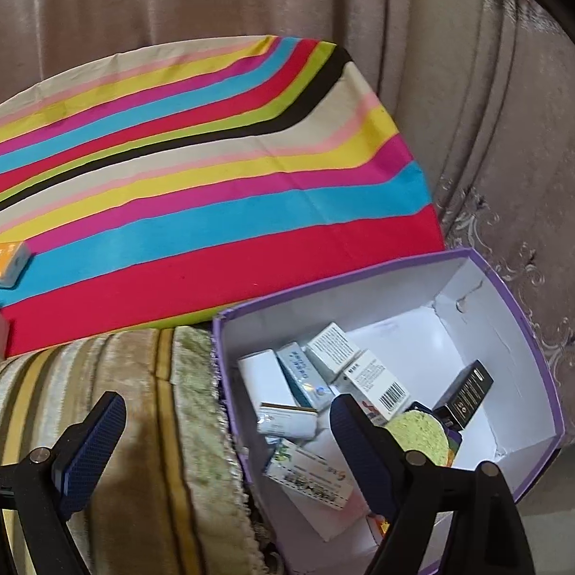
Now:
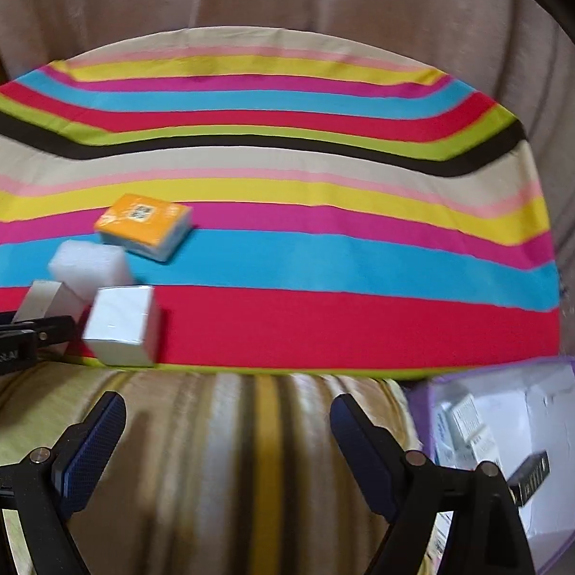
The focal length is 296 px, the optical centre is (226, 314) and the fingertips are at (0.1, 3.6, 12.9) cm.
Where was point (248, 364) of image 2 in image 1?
[57, 342]
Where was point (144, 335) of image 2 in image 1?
out of view
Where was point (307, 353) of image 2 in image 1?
[98, 322]
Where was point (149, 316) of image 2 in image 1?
out of view
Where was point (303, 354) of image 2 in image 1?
[95, 324]
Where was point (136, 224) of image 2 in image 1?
out of view
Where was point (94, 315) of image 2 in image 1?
out of view
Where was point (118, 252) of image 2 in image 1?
out of view
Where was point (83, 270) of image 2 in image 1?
out of view
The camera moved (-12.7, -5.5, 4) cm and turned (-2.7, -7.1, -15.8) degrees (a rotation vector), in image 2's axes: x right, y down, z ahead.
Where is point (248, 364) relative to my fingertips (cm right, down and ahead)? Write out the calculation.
Match in image 1: (57, 342)
Lens distortion: too large to triangulate
Estimated depth ≈ 19.3 cm
Right of the camera = (x − centre x) × depth / focal length = (248 − 226) × 19.3 / 296 = 1.4 cm
Down from the camera = (y − centre y) × depth / focal length = (364 − 314) × 19.3 / 296 = 3.3 cm
Offset = (right, down, depth) − fingertips = (1.4, 3.3, 19.3) − (0.1, 3.6, 12.9) = (1.3, -0.3, 6.4) cm
Between the fingers? no
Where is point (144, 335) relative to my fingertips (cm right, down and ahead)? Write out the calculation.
Match in image 1: out of view, so can't triangulate
Estimated depth ≈ 17.3 cm
Right of the camera = (x − centre x) × depth / focal length = (144 − 226) × 17.3 / 296 = -4.8 cm
Down from the camera = (y − centre y) × depth / focal length = (335 − 314) × 17.3 / 296 = 1.2 cm
Offset = (right, down, depth) − fingertips = (-4.8, 1.2, 17.3) − (0.1, 3.6, 12.9) = (-4.9, -2.4, 4.4) cm
Between the fingers? no
